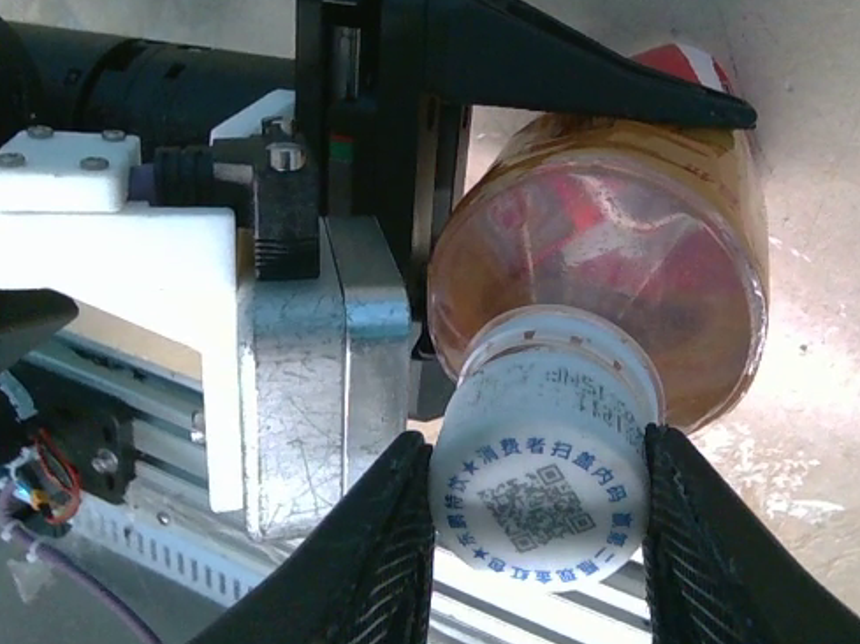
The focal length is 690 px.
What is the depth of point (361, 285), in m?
0.10
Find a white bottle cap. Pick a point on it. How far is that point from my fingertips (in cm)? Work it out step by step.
Where the fingertips would meet: at (540, 465), depth ≈ 9.6 cm
White bottle cap: at (539, 493), depth ≈ 8.6 cm
Forward = object depth - fingertip depth = 8.6 - 9.6 = -1.0 cm
Right of the fingertips ≈ 0.0 cm
Down from the fingertips ≈ 0.0 cm
Distance = √(forward² + right² + down²) = √((-1.0)² + 0.0² + 0.0²) = 1.0 cm
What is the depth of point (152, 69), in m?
0.15
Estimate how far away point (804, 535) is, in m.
0.28
